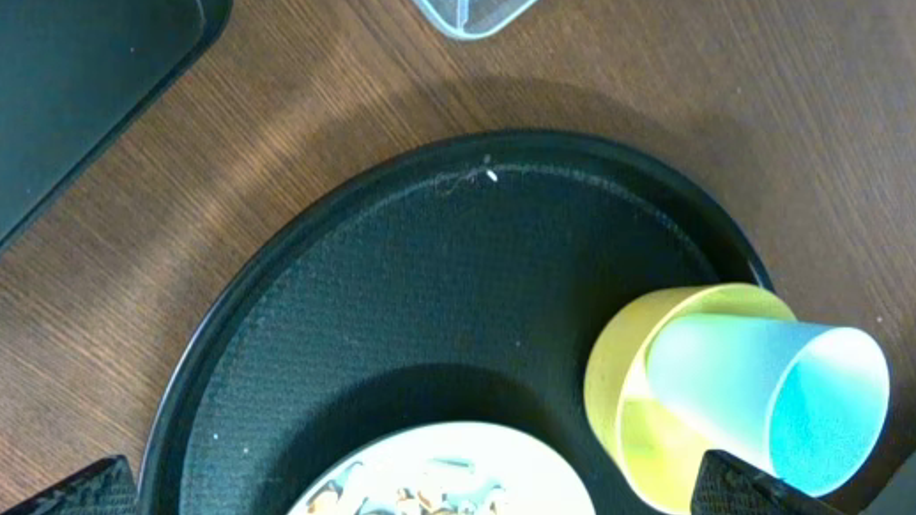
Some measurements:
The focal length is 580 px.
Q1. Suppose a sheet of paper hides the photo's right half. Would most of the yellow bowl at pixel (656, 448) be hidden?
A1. Yes

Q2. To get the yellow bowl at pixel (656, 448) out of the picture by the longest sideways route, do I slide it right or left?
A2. Left

